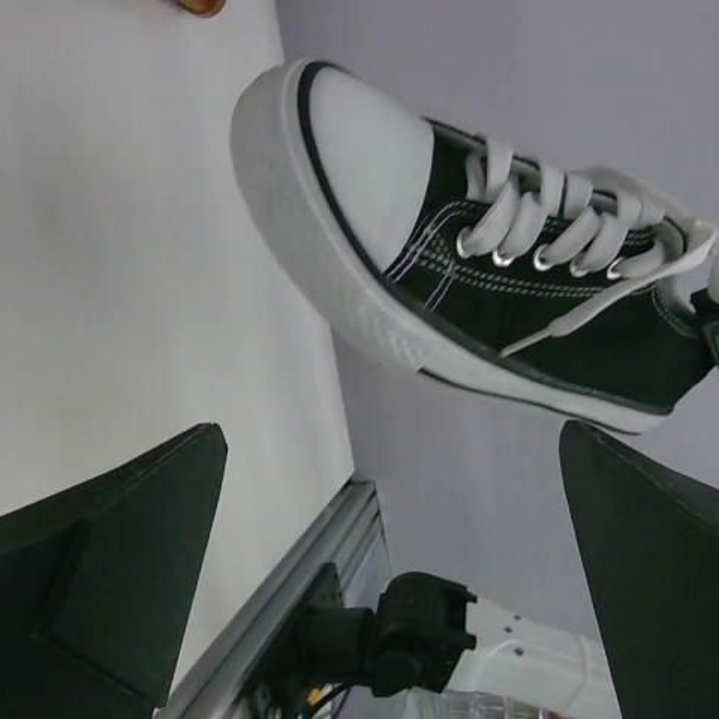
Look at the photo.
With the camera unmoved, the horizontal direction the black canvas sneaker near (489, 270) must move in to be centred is left.
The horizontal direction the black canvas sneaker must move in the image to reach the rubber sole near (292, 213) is left.
